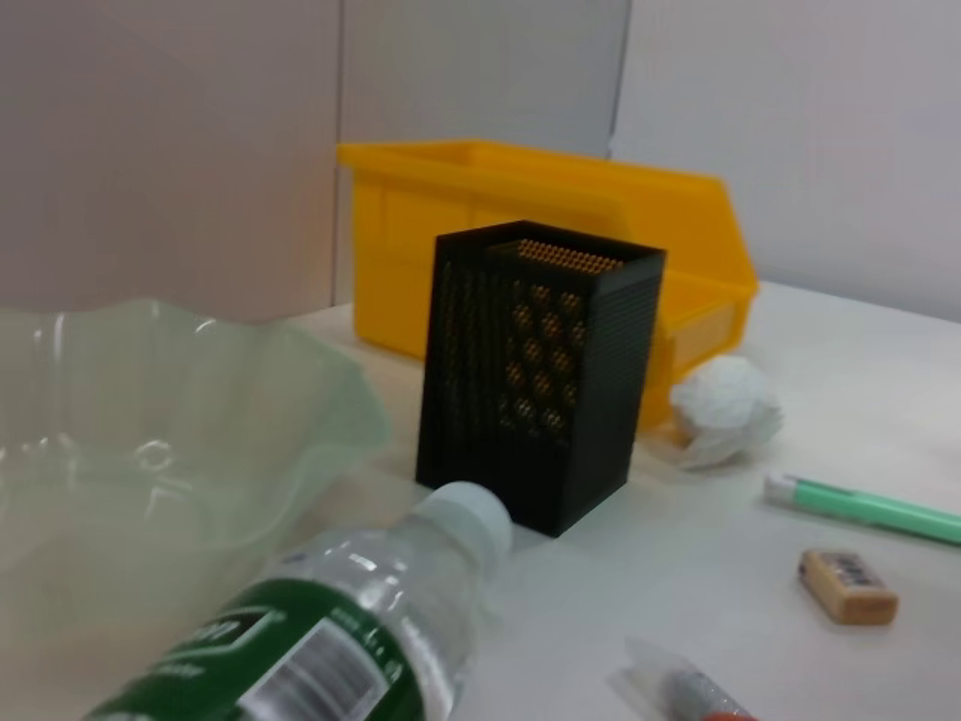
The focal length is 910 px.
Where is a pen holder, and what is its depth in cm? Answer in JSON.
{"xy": [541, 376], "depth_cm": 35.0}
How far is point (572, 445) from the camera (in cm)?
35.1
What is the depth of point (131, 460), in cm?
39.4
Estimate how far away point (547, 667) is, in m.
0.284
